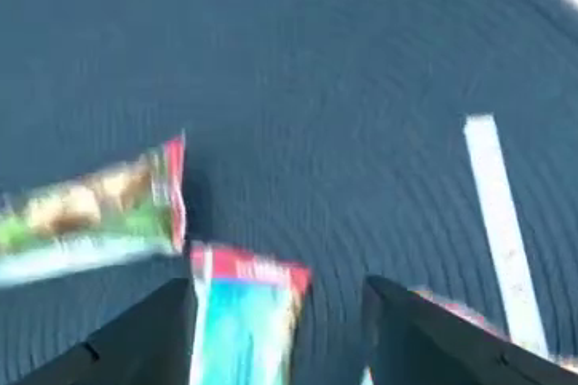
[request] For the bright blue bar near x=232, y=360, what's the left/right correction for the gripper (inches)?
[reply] Left by 0.4 inches.
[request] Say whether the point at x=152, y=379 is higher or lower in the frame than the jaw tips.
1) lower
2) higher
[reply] 1
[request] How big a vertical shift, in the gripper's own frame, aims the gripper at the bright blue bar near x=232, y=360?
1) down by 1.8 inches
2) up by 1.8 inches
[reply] 1
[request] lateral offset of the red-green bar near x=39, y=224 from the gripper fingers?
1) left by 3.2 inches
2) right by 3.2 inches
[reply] 1
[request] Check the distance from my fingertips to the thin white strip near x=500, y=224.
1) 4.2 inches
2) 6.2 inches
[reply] 1
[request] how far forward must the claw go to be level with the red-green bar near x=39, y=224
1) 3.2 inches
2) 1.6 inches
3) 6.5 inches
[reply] 1
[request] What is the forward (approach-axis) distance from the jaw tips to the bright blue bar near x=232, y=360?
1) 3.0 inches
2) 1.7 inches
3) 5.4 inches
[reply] 2
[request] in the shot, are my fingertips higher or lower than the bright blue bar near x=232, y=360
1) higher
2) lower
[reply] 1
